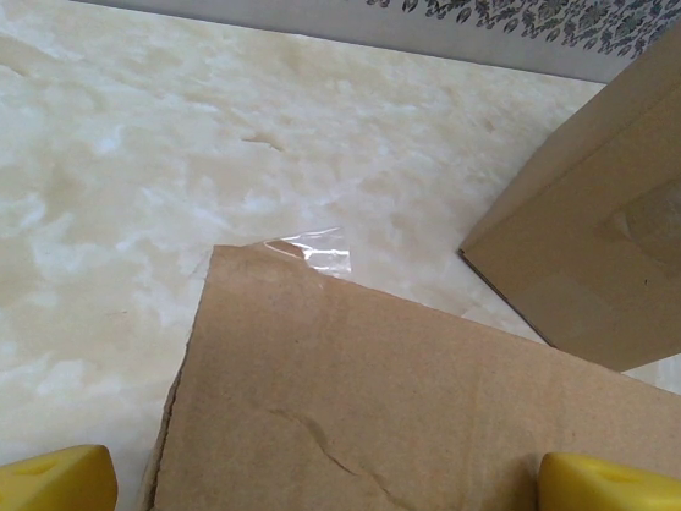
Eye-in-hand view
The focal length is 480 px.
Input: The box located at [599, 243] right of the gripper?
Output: Yes.
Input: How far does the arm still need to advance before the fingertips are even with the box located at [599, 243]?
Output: Looking down the gripper's axis, the fingertips are behind the box located at [599, 243] by 192 mm.
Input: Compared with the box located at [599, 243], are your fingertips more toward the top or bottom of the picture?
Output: The fingertips are closer to the bottom edge than the box located at [599, 243].
